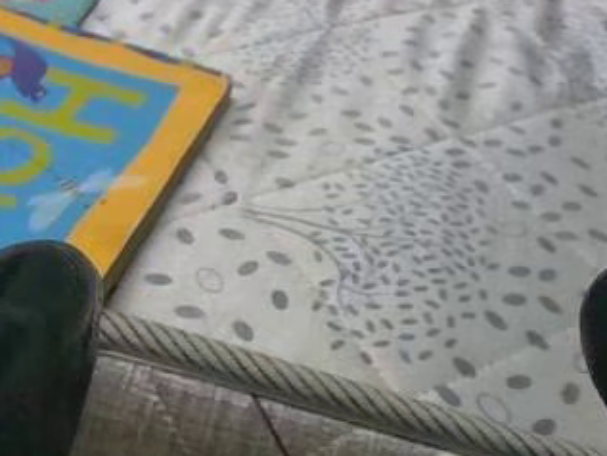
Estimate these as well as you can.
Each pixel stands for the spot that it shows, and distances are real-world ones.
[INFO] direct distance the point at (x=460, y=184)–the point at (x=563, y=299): 0.064m
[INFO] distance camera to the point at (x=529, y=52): 0.399m
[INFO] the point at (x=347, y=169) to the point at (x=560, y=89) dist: 0.134m
